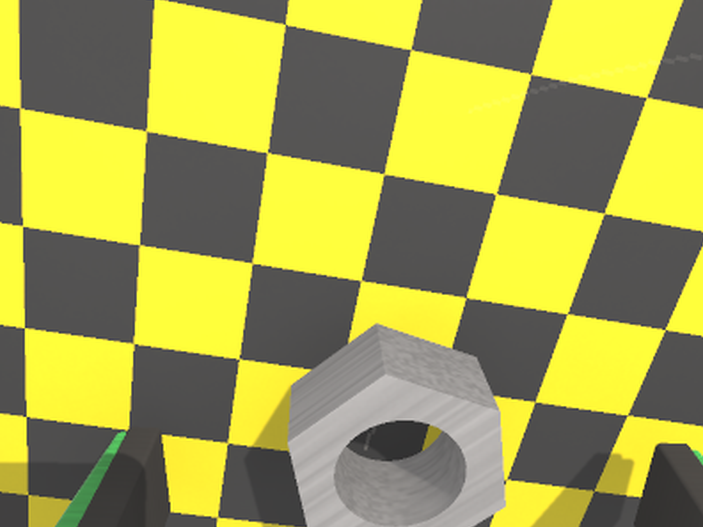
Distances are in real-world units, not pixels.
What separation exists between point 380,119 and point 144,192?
0.037 meters

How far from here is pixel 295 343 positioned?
0.112 meters

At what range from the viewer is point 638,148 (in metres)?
0.103

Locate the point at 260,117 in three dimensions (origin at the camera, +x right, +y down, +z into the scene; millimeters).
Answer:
(-13, -21, 99)

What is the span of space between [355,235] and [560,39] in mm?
40

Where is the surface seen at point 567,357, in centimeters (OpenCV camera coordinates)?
(3.7, 1.6, 11.5)

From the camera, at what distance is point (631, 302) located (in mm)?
112

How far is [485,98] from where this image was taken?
3.91 inches

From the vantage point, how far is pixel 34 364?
11.1cm

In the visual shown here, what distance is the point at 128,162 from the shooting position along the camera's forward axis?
100 millimetres

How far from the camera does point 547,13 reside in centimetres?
9.6

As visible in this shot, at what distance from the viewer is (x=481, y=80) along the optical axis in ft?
0.323
